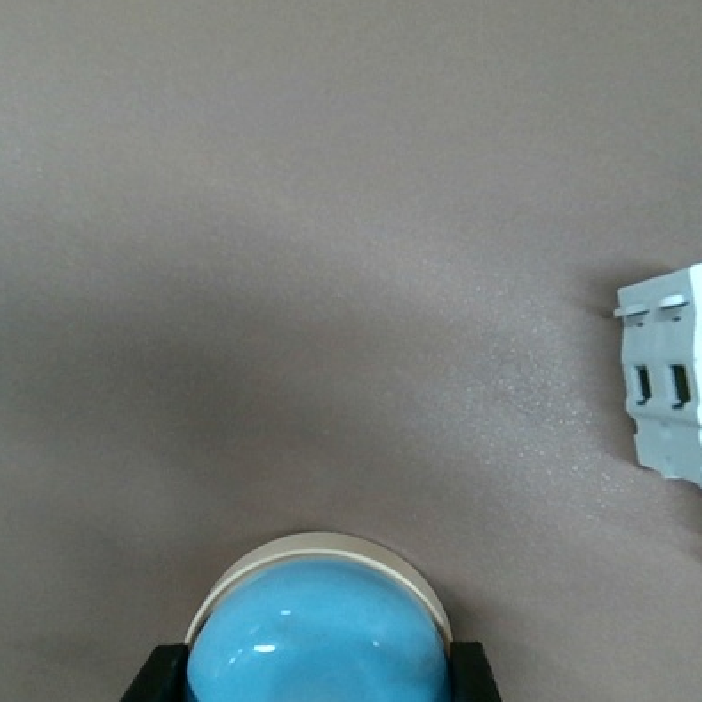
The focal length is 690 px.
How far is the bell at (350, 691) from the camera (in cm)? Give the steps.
Real size ~ 5.3 cm
Opposite edges: (187, 691), (448, 691)
Apparent size = 448 - 187 = 261 px
Distance from the camera = focal length * real size / apparent size = 690 * 5.3 / 261 = 14.0 cm
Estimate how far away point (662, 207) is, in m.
0.156
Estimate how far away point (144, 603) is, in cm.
16.1
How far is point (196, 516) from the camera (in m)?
0.160
